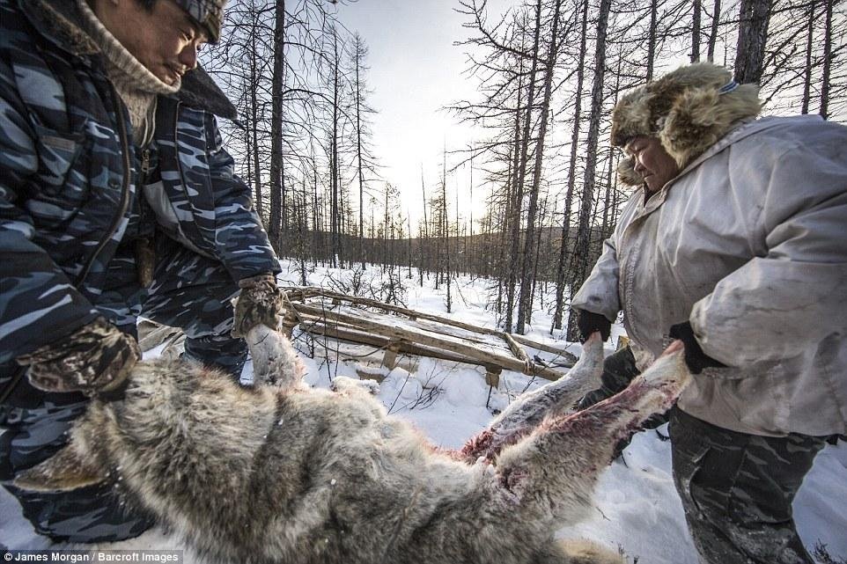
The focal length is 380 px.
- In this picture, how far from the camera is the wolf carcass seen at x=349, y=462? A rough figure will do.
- 671 mm
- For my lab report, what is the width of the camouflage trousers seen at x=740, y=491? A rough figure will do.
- 411 mm
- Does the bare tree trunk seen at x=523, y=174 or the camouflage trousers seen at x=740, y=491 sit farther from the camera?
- the bare tree trunk
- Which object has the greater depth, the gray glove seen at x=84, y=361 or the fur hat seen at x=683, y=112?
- the fur hat
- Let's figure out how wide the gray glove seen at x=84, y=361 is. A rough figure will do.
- 105 mm
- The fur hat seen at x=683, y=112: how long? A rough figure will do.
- 363 mm
